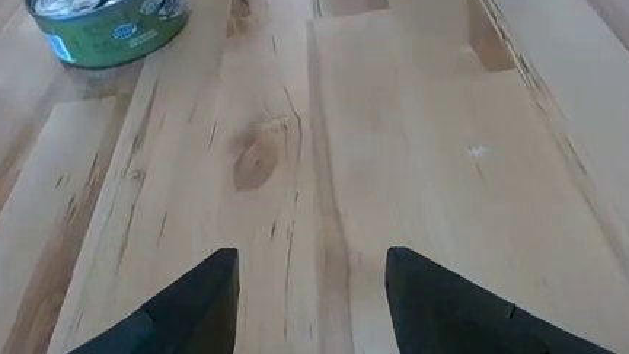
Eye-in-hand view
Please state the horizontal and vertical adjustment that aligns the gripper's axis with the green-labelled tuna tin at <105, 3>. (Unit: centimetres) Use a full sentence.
It's 9.8 centimetres left and 6.3 centimetres up in the gripper's frame.
